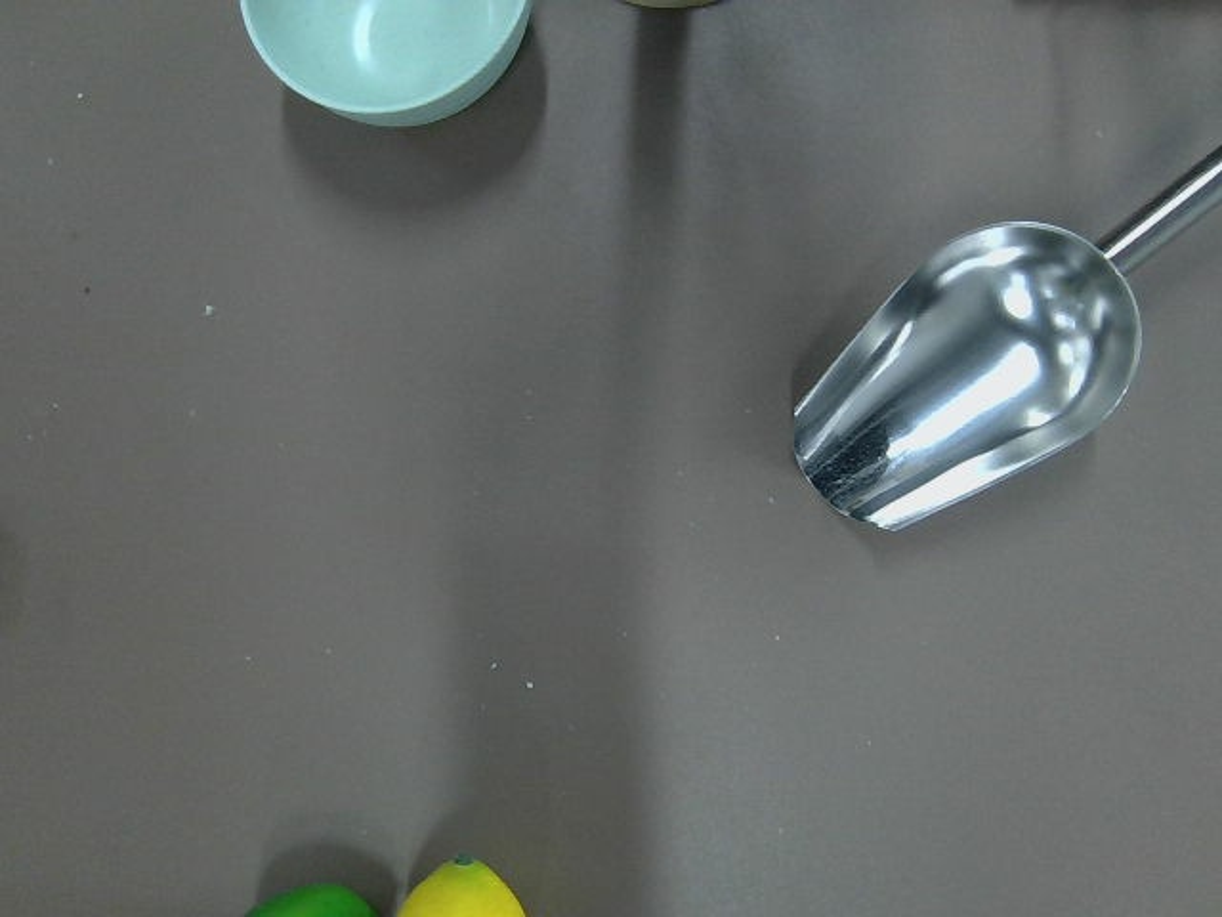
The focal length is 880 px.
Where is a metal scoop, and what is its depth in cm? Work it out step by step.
Position in the image: (999, 354)
Endpoints: (972, 233), (1078, 438)
Size in the image = sqrt((1078 - 972)^2 + (438 - 233)^2) = 231 px
Actual size ≈ 9.6 cm
Distance from the camera = focal length * actual size / size in the image = 880 * 9.6 / 231 = 36.6 cm
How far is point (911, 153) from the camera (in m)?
0.411
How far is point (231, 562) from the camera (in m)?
0.435
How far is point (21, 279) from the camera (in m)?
0.458
